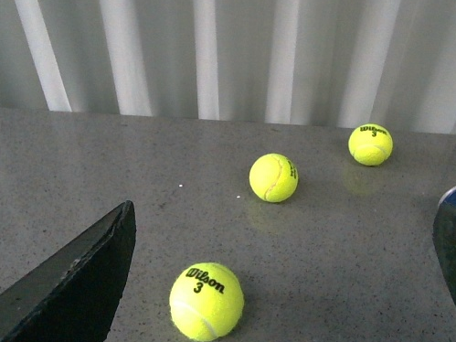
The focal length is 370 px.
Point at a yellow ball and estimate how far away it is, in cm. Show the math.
Position in the image: (371, 140)
Endpoints: (348, 144), (392, 144)
Size in the image = 392 - 348 = 44 px
Physical size ≈ 6.8 cm
Depth = focal length * physical size / size in the image = 370 * 6.8 / 44 = 57.2 cm
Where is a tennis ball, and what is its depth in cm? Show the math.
Position in the image: (206, 299)
Endpoints: (170, 307), (243, 296)
Size in the image = sqrt((243 - 170)^2 + (307 - 296)^2) = 74 px
Physical size ≈ 6.6 cm
Depth = focal length * physical size / size in the image = 370 * 6.6 / 74 = 33.0 cm
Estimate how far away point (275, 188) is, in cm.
47.9
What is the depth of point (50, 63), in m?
0.66
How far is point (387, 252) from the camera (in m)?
0.45
